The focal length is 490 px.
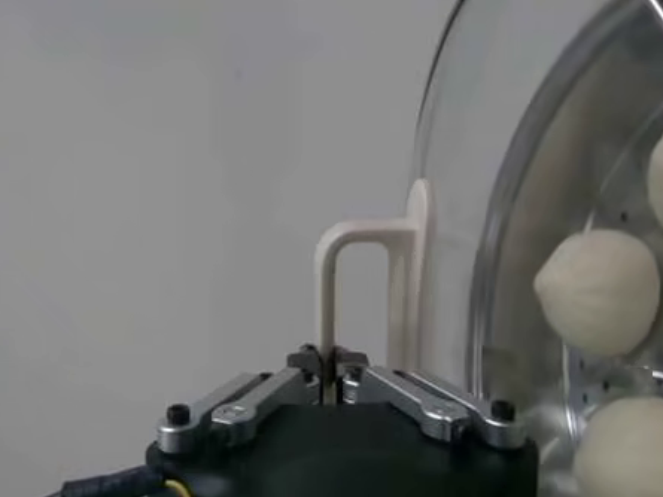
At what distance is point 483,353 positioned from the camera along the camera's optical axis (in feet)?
1.233

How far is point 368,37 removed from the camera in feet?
1.767

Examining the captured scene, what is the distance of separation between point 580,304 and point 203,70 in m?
0.440

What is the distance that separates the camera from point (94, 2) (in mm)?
523

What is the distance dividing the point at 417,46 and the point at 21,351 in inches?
22.88

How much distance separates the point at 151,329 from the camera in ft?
1.854

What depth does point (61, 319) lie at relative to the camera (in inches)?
22.04

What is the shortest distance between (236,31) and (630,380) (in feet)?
1.586

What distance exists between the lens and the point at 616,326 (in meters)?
0.287

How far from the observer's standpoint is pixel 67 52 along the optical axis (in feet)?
1.730

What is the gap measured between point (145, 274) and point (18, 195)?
0.568ft

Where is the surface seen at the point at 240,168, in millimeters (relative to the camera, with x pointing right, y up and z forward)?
(-104, 90, 548)

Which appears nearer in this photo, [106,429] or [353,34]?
[353,34]

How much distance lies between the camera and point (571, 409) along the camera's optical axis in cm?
33.6

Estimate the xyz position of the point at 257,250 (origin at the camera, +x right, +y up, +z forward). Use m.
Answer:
(-0.087, -0.002, 0.560)

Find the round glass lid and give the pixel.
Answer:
(519, 143)
